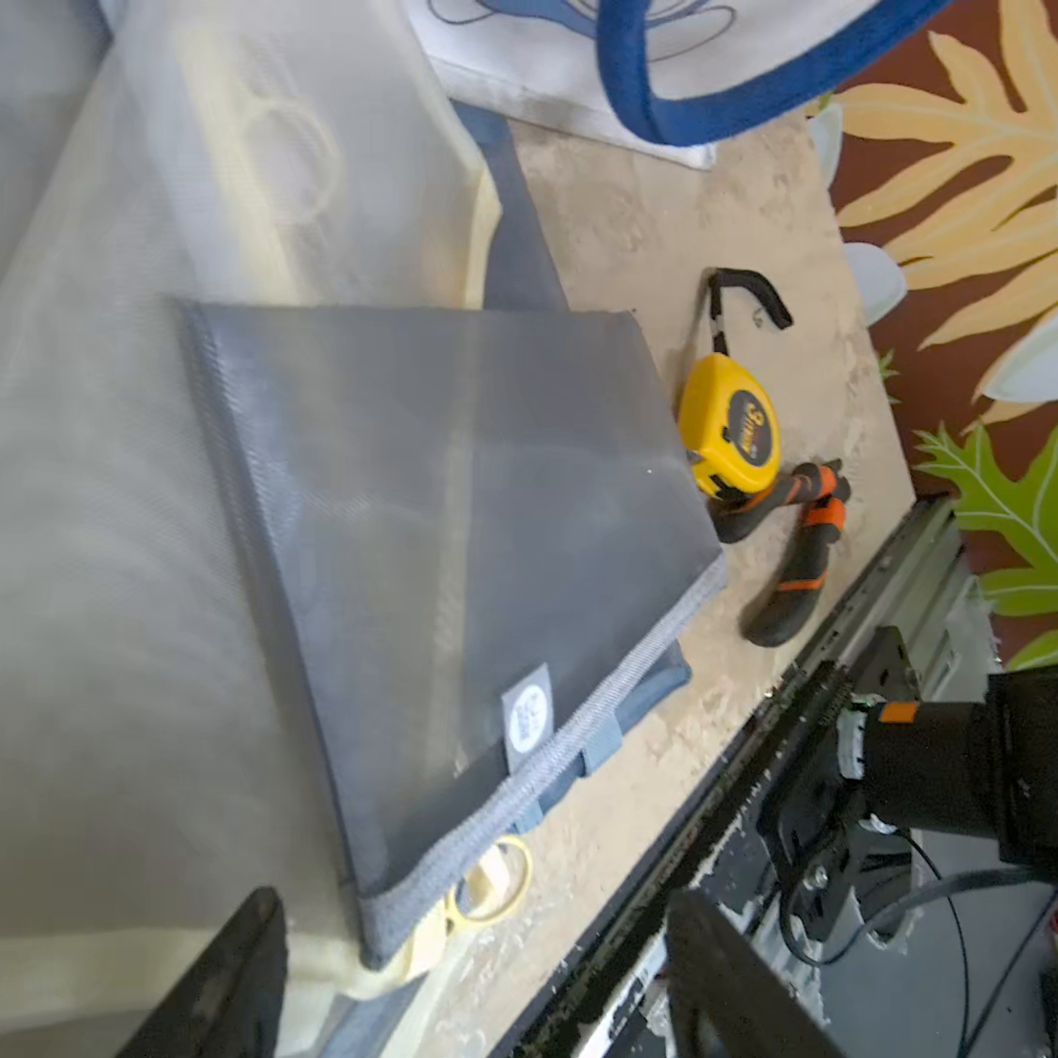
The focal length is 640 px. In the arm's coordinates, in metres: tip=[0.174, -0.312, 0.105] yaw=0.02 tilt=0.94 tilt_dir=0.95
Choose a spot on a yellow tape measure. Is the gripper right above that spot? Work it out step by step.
Yellow tape measure: at (730, 438)
Going straight down, the gripper lands at: (357, 885)
Gap right in the picture: about 0.194 m
Gap up in the picture: about 0.147 m
Picture right, in the arm's axes = (cos(yaw), sin(yaw)) = (cos(0.02), sin(0.02)) = (1.000, 0.020)
Picture up, in the arm's axes = (-sin(yaw), cos(yaw)) = (-0.020, 1.000)
Move = gap right * picture right + gap up * picture up = 0.194 * (1.000, 0.020) + 0.147 * (-0.020, 1.000) = (0.191, 0.151) m
Goal = tip + move = (0.174, -0.312) + (0.191, 0.151) = (0.365, -0.161) m
Distance to move = sqrt(0.191^2 + 0.151^2) = 0.243 m
Lined up (within 0.02 m)? 0.243 >= 0.02, so no
